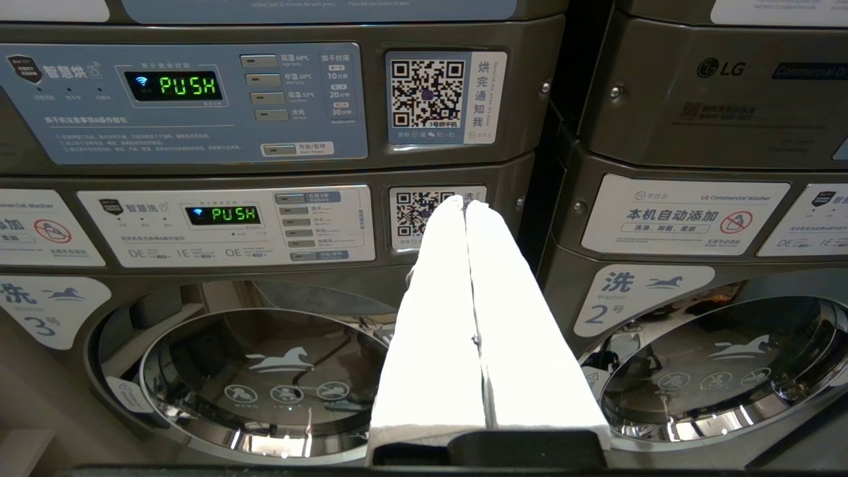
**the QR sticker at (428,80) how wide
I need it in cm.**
6.2 centimeters

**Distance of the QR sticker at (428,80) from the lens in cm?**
36.4 centimeters

